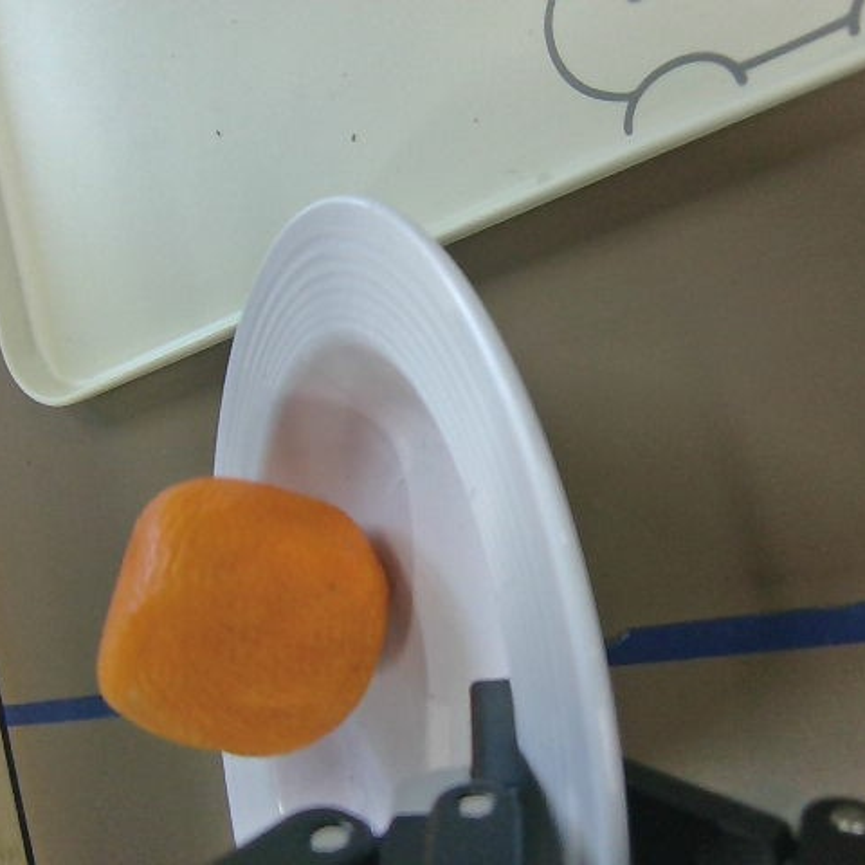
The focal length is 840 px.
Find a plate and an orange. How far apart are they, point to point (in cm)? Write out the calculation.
Plate: pixel (375, 400), depth: about 20.1 cm
Orange: pixel (244, 635), depth: about 20.5 cm
Difference in the image plane: about 6.6 cm
Depth difference = 20.5 - 20.1 = 0.4 cm
Total distance = sqrt(difference in the image plane^2 + depth difference^2) = sqrt(6.6^2 + 0.4^2) = 6.6 cm
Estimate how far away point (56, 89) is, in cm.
33.1
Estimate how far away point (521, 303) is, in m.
0.240
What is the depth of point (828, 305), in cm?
20.1
